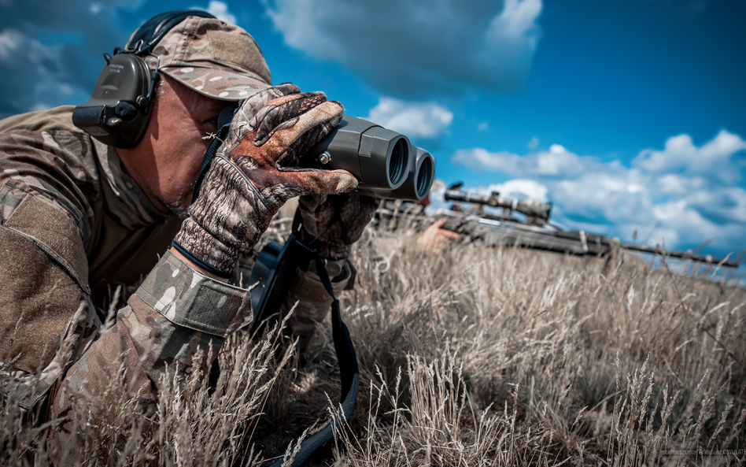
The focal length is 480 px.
How much farther away does the spot at pixel (112,198) sit than the camouflage glove at (258,174)? Measure in inches.

Just about 3.9 inches.

Check whether the distance from the camera to the binoculars is below 10 inches. Answer yes or no.

No.

Estimate depth: the spot at pixel (311,127). Measure in inches.

The depth is 17.0 inches.

Guess how far the spot at pixel (193,342) is from the lens. Measure in inches.

I'd estimate 15.6 inches.

I'm wondering how far the binoculars at (374,159) is from the camouflage glove at (258,174). Measure in inches.

Roughly 4.1 inches.

depth from camera for the spot at pixel (252,193)
Measure in inches.

16.3 inches.

